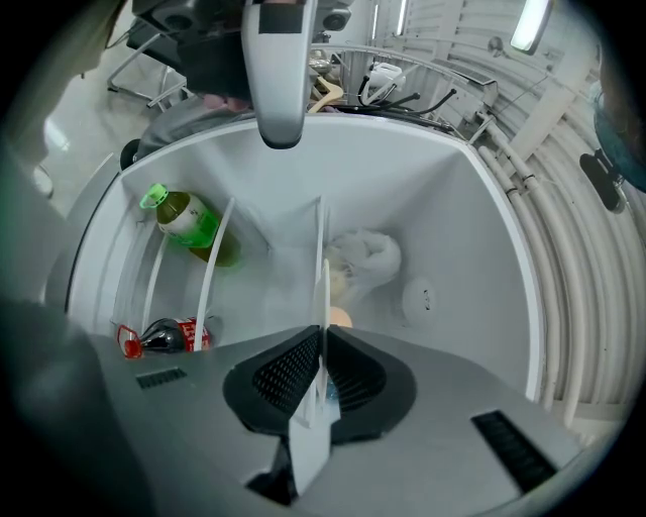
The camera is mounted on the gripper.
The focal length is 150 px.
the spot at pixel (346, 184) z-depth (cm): 27.1
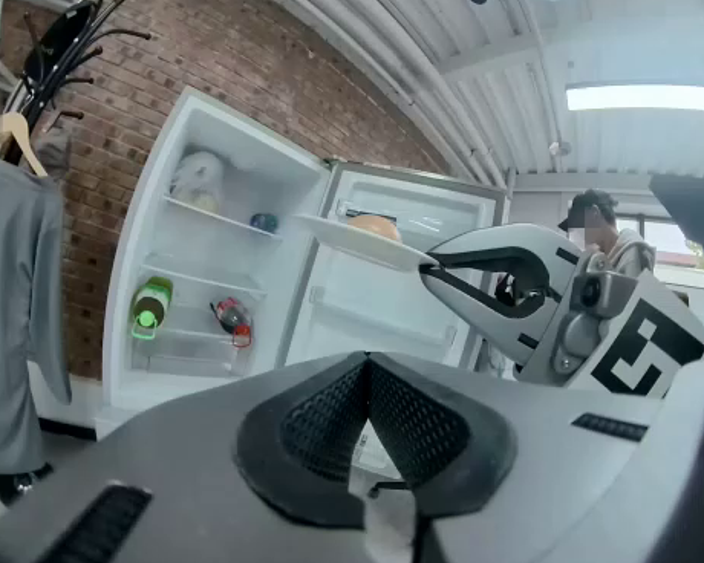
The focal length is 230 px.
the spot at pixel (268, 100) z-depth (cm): 96.1
